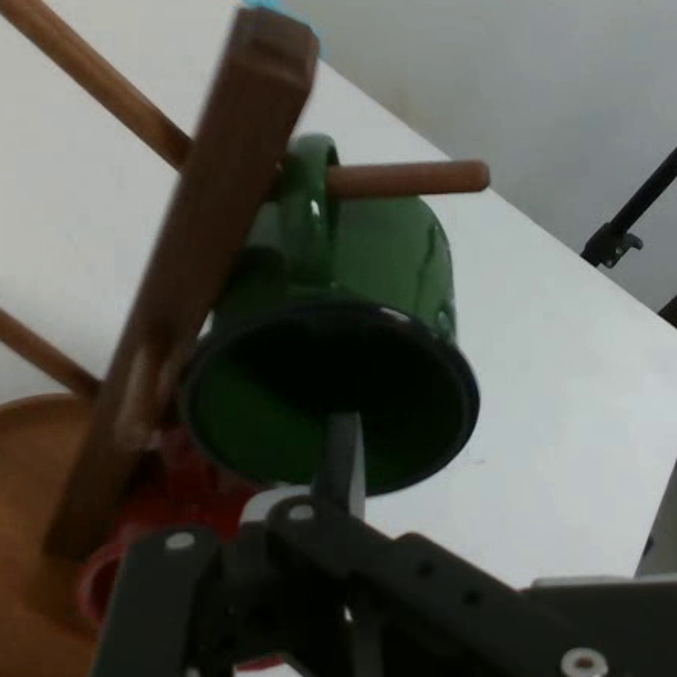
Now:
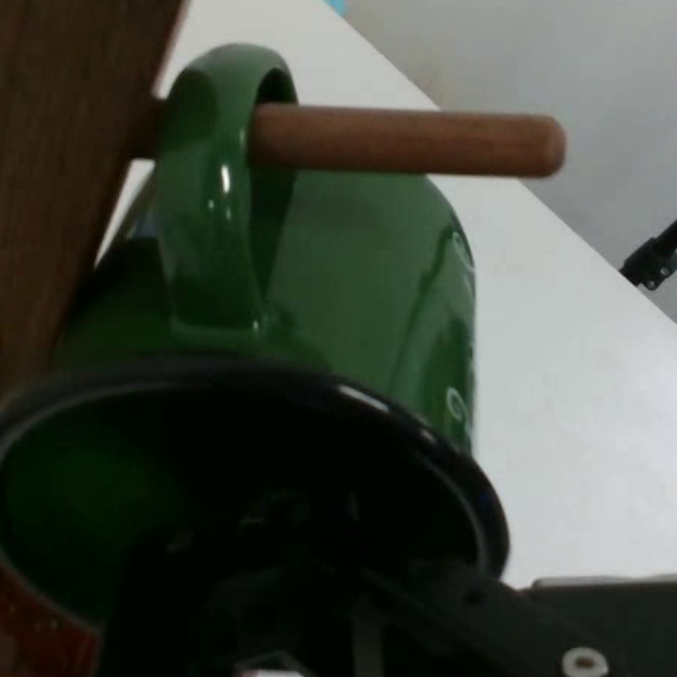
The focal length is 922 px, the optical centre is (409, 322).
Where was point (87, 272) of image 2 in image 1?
[234, 268]
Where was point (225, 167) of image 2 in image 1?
[313, 201]
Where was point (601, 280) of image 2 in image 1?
[562, 263]
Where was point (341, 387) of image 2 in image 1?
[387, 316]
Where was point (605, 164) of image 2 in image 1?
[565, 162]
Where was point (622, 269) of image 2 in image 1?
[583, 253]
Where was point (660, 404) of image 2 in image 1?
[618, 358]
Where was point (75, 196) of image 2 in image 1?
[235, 226]
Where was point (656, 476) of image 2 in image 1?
[618, 415]
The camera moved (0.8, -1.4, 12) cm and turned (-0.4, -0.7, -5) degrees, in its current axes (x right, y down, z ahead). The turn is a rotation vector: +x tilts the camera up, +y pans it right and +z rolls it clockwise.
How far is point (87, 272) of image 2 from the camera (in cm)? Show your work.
Match in image 1: (234, 268)
Lens distortion: small
Without the rotation = (234, 268) rotated by (0.4, 0.7, 5) degrees = (251, 247)
Parallax in x = 251 - 87 = 164 px
Pixels from centre = 251 - 409 = -158 px
Depth = (focal length * move right - pixels from centre * move ahead) / parallax = (922 * 0.8 - (-158) * 12) / 164 = (737.6 - (-1896)) / 164 = 2633.6 / 164 = 16.1 cm
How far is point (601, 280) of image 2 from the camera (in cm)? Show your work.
Match in image 1: (562, 263)
Lens distortion: small
Without the rotation = (562, 263) rotated by (0.4, 0.7, 5) degrees = (579, 270)
Parallax in x = 579 - 601 = -22 px
Pixels from centre = 579 - 409 = 170 px
Depth = (focal length * move right - pixels from centre * move ahead) / parallax = (922 * 0.8 - 170 * 12) / (-22) = (737.6 - 2040) / (-22) = -1302.4 / (-22) = 59.2 cm
